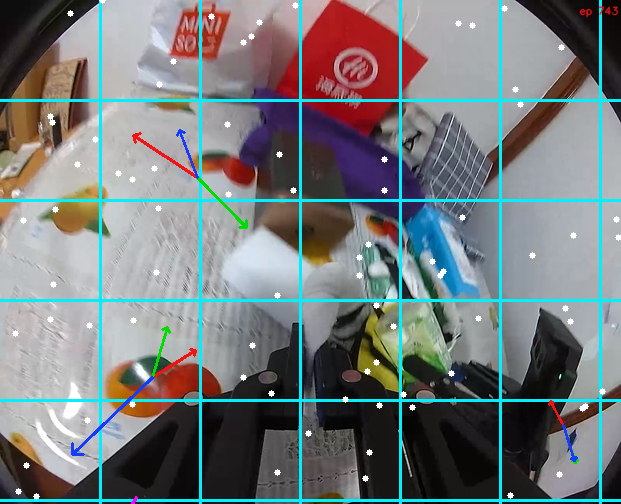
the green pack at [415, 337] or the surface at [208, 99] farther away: the surface at [208, 99]
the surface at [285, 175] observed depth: 192 mm
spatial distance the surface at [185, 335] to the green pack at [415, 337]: 188 mm
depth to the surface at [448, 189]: 498 mm
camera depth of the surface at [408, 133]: 456 mm
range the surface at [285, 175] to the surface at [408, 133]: 439 mm
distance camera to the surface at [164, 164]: 209 mm
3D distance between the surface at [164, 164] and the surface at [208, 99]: 204 mm
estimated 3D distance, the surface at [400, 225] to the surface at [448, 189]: 262 mm
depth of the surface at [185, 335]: 149 mm
